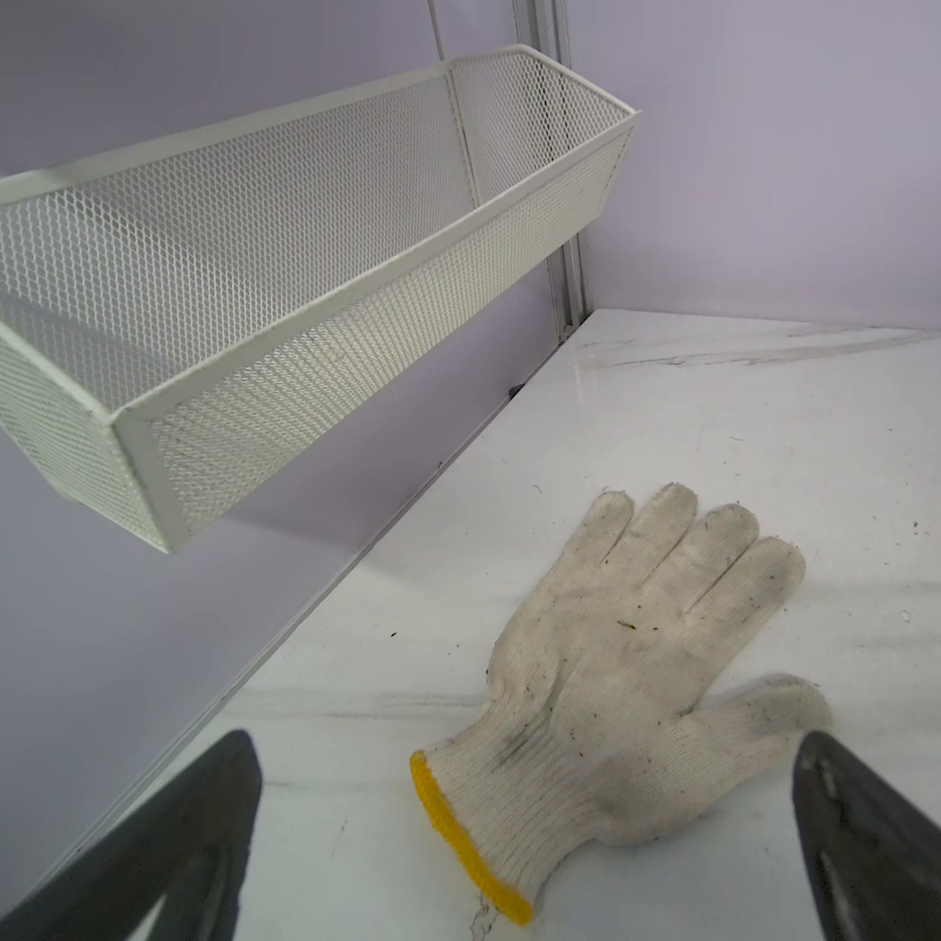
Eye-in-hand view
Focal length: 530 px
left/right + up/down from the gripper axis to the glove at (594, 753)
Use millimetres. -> 29 millimetres to the right; 115 millimetres down
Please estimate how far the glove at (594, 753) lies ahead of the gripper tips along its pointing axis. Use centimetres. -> 8.6 centimetres
